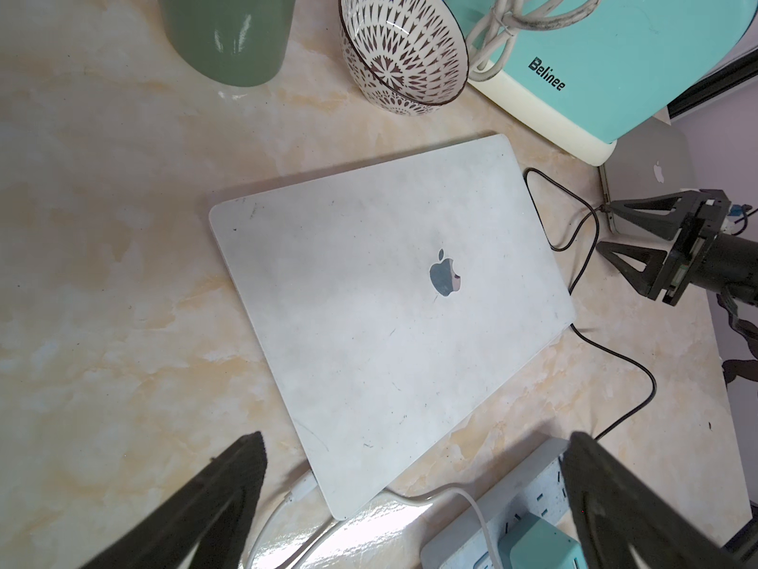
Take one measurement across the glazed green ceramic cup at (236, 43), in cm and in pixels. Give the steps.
Real size ≈ 7.3 cm
Opposite edges: (171, 43), (286, 43)
Size in pixels = 286 - 171 = 115 px
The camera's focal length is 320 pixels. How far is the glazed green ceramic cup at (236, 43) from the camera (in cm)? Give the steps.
Depth = focal length × real size / size in pixels = 320 × 7.3 / 115 = 20.3 cm
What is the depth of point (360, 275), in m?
0.24
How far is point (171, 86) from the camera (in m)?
0.21
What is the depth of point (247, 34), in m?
0.20
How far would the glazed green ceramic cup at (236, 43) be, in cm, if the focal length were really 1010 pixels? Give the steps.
Depth = focal length × real size / size in pixels = 1010 × 7.3 / 115 = 64.1 cm
